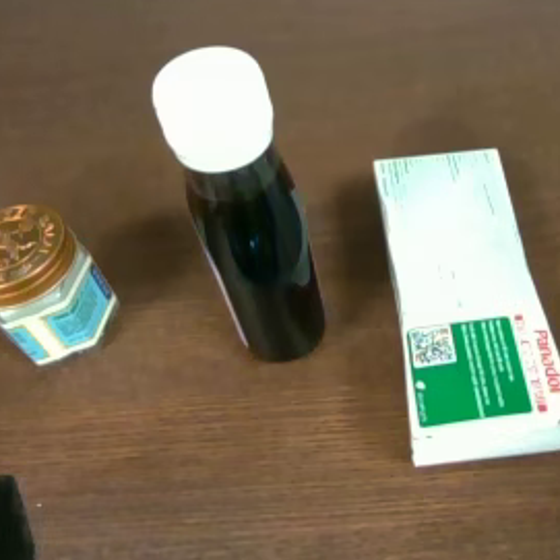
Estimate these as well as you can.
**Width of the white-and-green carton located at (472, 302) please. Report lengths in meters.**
That'd be about 0.046 meters.

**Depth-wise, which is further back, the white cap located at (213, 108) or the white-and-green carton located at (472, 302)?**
That's the white-and-green carton.

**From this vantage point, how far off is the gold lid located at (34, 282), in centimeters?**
Estimated at 22.5 centimeters.

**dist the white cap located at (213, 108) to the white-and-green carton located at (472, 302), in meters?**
My estimate is 0.104 meters.

